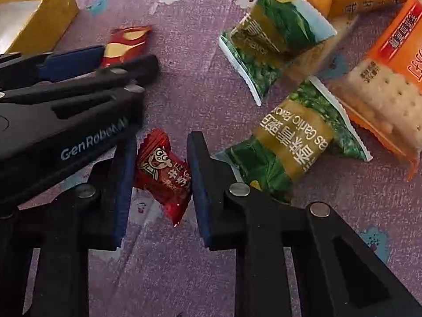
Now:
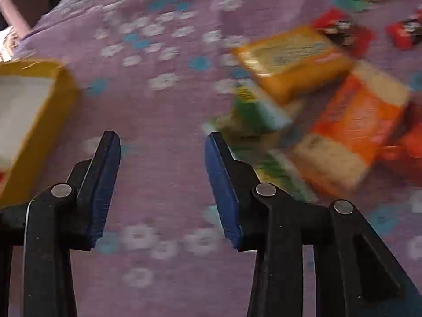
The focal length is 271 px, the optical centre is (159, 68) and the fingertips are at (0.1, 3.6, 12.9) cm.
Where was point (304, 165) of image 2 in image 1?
[355, 103]
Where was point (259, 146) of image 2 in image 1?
[290, 70]
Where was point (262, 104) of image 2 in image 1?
[300, 6]
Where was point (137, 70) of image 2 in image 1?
out of view
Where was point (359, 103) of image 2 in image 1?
out of view
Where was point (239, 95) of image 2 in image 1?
out of view
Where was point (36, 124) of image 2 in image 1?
[16, 39]
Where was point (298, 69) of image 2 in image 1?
out of view
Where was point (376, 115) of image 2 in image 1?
out of view
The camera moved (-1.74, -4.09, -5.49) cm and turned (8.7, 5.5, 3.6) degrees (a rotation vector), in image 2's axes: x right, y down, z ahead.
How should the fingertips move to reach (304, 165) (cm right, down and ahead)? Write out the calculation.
Match in image 1: (355, 103)
Lens distortion: too large to triangulate
Depth by eye ≈ 15.9 cm
Right of the camera ≈ 10.0 cm
Down from the camera ≈ 6.7 cm
Offset = (right, down, depth) − fingertips = (10.0, 6.7, 15.9) − (0.1, 3.6, 12.9) = (9.9, 3.1, 3.0) cm
Between the fingers? no
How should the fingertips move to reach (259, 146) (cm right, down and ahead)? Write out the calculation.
Match in image 1: (290, 70)
Lens distortion: too large to triangulate
Depth by eye ≈ 19.1 cm
Right of the camera ≈ 7.6 cm
Down from the camera ≈ 5.9 cm
Offset = (right, down, depth) − fingertips = (7.6, 5.9, 19.1) − (0.1, 3.6, 12.9) = (7.5, 2.3, 6.2) cm
Between the fingers? no
